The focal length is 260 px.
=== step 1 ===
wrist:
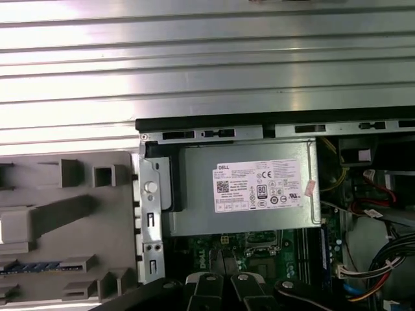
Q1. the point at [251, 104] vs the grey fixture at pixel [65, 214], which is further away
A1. point at [251, 104]

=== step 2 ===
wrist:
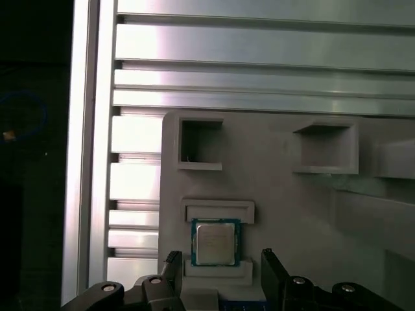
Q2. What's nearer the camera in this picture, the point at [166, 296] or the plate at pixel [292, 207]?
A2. point at [166, 296]

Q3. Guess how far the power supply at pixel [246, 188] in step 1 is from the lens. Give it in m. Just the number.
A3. 0.225

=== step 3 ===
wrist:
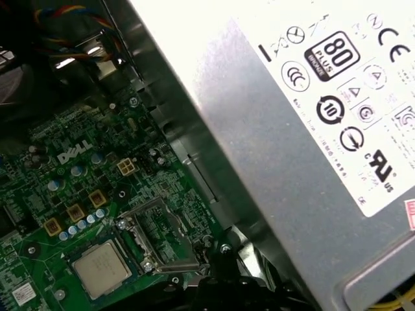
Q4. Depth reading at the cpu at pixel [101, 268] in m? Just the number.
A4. 0.181

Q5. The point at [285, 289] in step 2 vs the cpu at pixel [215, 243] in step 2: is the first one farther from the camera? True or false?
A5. false

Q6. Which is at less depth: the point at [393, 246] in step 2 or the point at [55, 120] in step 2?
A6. point at [393, 246] in step 2

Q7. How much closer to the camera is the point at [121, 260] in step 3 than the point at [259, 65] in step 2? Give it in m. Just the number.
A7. 0.038

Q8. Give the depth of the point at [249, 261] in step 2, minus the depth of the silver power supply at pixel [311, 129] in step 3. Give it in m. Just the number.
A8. 0.142

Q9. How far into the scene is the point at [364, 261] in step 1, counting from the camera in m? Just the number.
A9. 0.381

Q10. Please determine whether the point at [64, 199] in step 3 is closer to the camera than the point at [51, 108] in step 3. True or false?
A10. false

